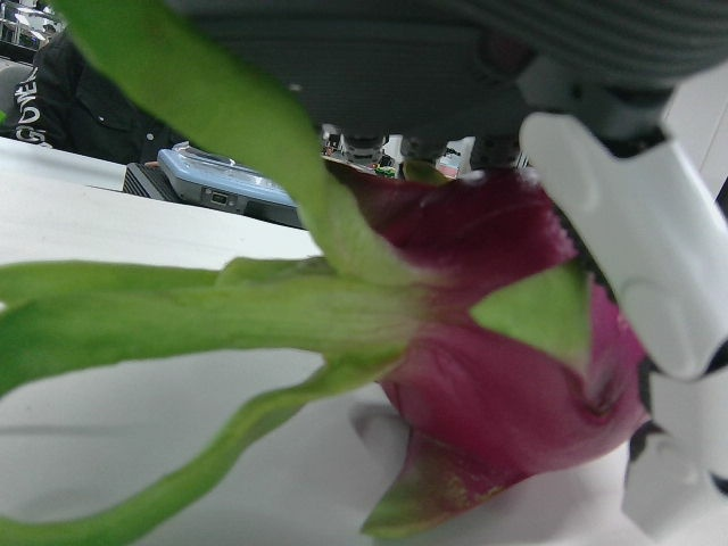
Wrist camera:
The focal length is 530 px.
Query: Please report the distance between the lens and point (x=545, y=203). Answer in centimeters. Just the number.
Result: 11.4
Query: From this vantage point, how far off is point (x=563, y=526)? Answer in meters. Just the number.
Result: 0.160
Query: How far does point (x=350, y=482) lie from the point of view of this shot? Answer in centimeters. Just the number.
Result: 15.3
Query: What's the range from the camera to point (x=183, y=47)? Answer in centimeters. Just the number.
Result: 7.1
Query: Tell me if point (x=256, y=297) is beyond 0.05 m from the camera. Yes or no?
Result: yes
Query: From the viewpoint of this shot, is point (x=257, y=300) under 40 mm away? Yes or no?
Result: no
